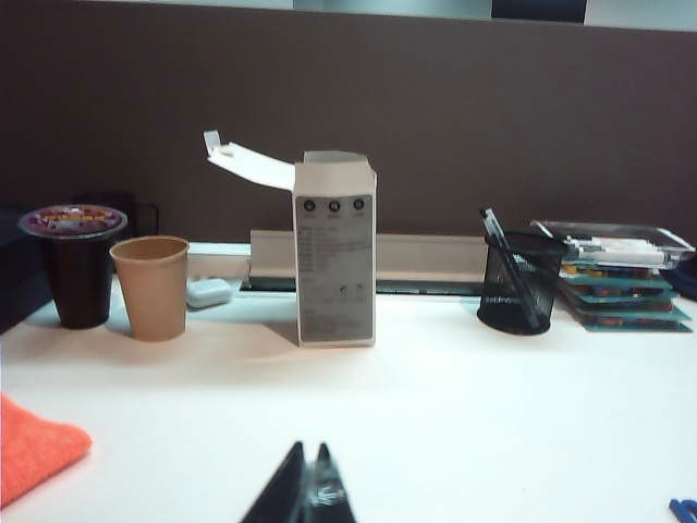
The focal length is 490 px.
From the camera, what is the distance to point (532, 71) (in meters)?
0.668

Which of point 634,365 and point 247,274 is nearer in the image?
point 634,365

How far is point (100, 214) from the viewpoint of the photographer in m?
0.527

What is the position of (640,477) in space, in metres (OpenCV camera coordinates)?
(0.203, 0.154, 0.356)

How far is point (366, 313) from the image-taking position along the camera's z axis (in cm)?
50.1

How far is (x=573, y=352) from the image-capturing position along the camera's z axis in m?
0.522

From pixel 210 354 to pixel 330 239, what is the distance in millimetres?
166

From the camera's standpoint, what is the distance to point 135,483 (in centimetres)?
33.3

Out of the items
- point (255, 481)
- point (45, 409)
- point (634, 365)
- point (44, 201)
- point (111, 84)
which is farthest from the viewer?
point (44, 201)

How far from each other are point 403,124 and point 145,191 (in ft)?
1.241

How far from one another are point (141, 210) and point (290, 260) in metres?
0.226

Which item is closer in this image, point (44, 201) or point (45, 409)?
point (45, 409)

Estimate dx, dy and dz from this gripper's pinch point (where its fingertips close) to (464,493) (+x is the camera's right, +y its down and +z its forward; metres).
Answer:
(0.081, 0.118, 0.241)

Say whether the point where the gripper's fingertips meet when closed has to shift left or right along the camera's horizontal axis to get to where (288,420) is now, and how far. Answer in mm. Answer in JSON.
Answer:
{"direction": "left", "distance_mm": 47}

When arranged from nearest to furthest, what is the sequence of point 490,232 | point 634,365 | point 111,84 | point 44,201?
point 634,365 → point 490,232 → point 111,84 → point 44,201

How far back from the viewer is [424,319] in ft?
1.909

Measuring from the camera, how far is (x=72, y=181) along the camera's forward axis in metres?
0.700

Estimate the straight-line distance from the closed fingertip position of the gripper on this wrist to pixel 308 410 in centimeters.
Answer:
33.1

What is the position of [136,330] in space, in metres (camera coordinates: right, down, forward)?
(-0.226, 0.069, 0.508)

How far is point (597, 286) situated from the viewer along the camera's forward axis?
0.606 meters

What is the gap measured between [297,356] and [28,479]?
0.236m

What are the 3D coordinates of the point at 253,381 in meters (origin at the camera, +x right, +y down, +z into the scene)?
(-0.095, 0.108, 0.448)

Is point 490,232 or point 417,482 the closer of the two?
point 417,482

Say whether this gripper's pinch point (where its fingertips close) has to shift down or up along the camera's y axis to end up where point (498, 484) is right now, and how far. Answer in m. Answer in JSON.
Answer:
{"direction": "down", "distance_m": 0.116}

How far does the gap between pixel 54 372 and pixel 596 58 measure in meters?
0.733

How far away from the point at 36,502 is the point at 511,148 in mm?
656

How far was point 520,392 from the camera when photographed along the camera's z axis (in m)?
0.450
